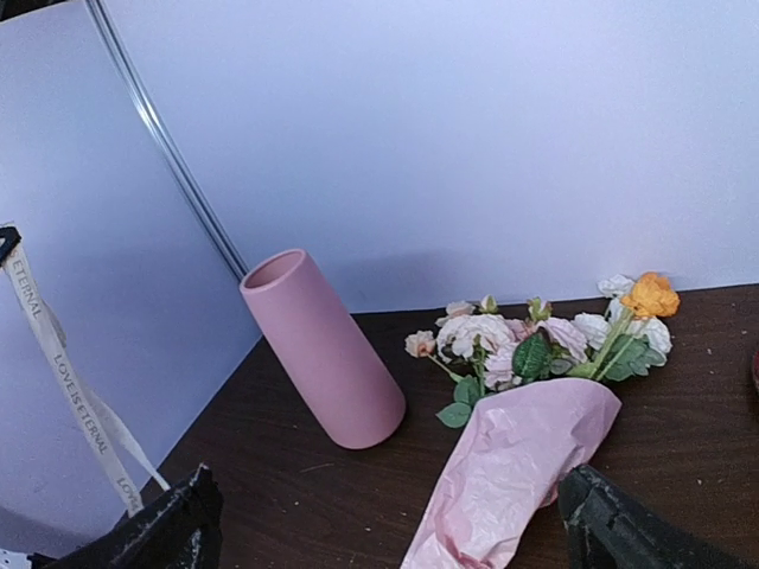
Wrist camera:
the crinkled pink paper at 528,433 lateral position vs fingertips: 12.6cm right
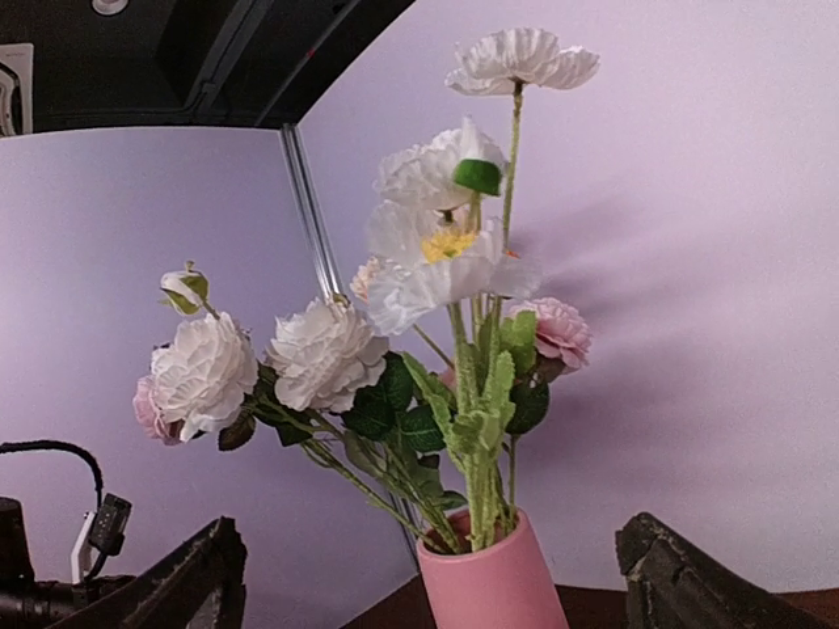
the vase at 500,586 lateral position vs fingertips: 5.0cm right
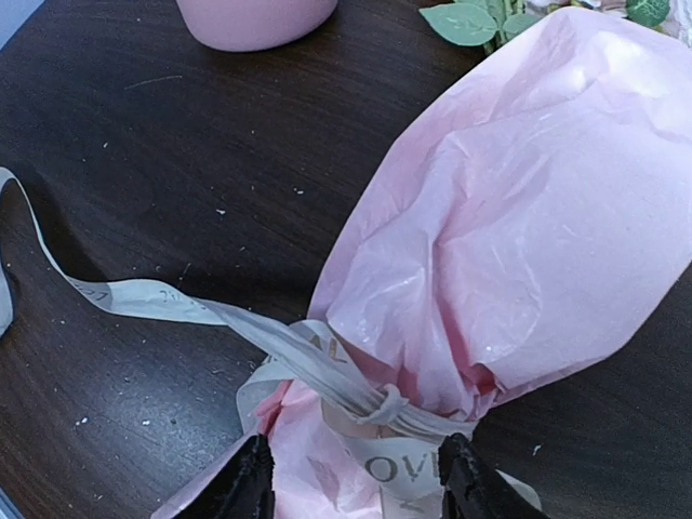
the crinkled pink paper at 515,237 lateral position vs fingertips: 5.1cm right
